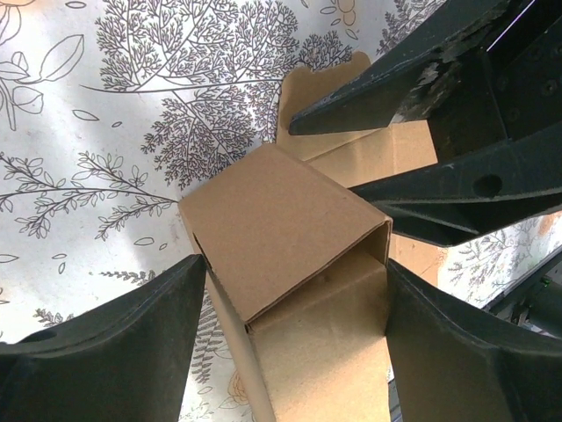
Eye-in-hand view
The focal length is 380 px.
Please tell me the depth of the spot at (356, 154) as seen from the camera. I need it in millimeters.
Roughly 227 mm.
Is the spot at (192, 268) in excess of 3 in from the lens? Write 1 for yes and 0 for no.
1
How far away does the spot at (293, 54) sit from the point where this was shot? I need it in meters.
I'd estimate 0.184 m.
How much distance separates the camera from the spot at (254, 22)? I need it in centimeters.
About 16.8 cm.
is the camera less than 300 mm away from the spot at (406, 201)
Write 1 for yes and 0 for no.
1
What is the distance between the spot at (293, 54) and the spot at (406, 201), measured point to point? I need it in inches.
Somewhere around 3.6 in.
